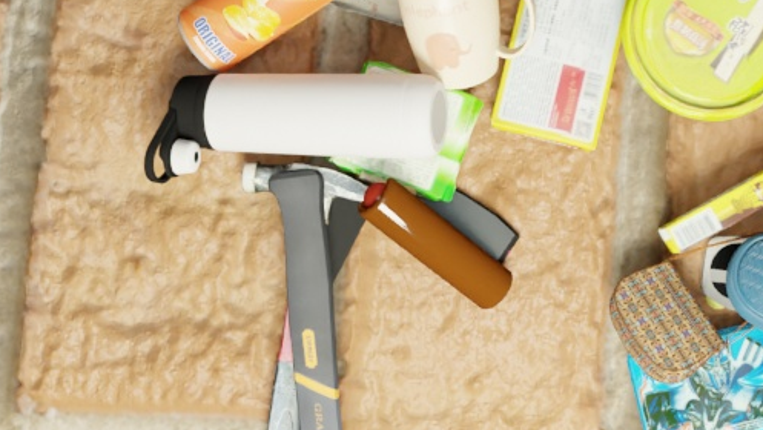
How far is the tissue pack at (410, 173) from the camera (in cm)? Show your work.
Edge pixels: (363, 69), (481, 112)
True size across the line of sight ~ 10.6 cm
Apparent size = sqrt((481 - 363)**2 + (112 - 69)**2) = 126 px
Focal length ~ 1410 px
Depth = focal length * true size / apparent size = 1410 * 10.6 / 126 = 118.6 cm
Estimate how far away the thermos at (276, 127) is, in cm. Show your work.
Edge pixels: (157, 129), (446, 106)
True size across the line of sight ~ 23.4 cm
Apparent size = sqrt((446 - 157)**2 + (129 - 106)**2) = 290 px
Depth = focal length * true size / apparent size = 1410 * 23.4 / 290 = 113.8 cm
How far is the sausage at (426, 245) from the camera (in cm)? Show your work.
Edge pixels: (367, 189), (506, 296)
True size across the line of sight ~ 14.5 cm
Apparent size = sqrt((506 - 367)**2 + (296 - 189)**2) = 175 px
Depth = focal length * true size / apparent size = 1410 * 14.5 / 175 = 116.8 cm
